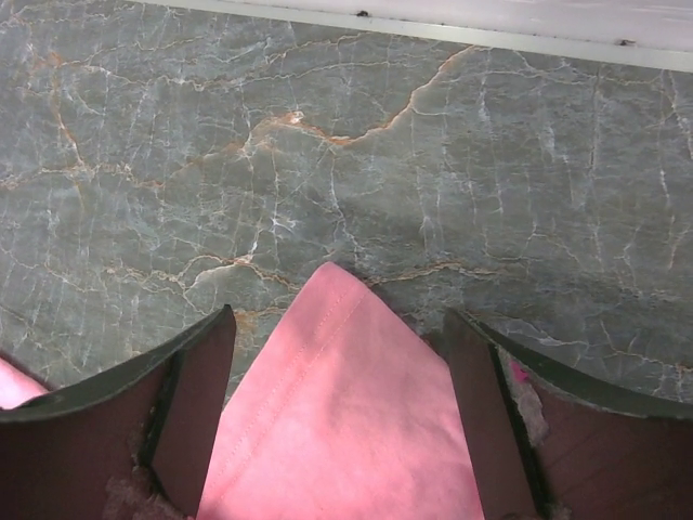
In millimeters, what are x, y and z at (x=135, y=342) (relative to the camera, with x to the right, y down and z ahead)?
(-104, 41, 209)

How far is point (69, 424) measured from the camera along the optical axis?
0.061m

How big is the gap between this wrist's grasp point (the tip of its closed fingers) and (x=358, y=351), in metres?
0.022

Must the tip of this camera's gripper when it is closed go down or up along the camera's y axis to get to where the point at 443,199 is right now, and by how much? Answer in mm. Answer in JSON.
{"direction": "up", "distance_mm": 44}

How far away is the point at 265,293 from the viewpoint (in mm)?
184

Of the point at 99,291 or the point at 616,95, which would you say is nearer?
the point at 616,95

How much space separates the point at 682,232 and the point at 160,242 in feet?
0.694

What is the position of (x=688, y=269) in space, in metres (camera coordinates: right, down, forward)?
(0.106, 0.003, 0.129)

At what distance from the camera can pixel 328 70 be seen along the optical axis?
0.183 meters

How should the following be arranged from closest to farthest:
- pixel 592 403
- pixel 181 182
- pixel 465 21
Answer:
pixel 592 403
pixel 465 21
pixel 181 182

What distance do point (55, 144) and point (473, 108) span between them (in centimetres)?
23.5

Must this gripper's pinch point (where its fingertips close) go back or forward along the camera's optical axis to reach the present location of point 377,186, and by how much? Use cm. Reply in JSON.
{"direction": "forward", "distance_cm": 2.0}

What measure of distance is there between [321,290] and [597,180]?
4.19 inches

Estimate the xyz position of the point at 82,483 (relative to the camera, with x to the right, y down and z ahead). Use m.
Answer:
(-0.040, 0.034, 0.064)

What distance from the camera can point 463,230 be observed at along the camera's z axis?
0.510 feet

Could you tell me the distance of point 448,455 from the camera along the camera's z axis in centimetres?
15.0

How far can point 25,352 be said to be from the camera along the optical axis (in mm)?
238

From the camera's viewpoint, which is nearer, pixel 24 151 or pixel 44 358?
pixel 44 358

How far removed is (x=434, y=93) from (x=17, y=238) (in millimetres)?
252

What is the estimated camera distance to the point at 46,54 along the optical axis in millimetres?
257

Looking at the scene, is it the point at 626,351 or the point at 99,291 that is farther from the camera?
the point at 99,291

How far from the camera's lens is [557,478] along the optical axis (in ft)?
0.239

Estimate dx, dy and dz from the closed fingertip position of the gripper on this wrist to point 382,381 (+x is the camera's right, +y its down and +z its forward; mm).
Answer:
(16, 25, 11)

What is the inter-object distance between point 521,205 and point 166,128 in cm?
17.4

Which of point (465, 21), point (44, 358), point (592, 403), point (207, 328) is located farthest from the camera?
point (44, 358)

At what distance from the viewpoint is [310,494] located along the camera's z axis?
6.58 inches

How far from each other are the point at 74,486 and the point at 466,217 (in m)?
0.136
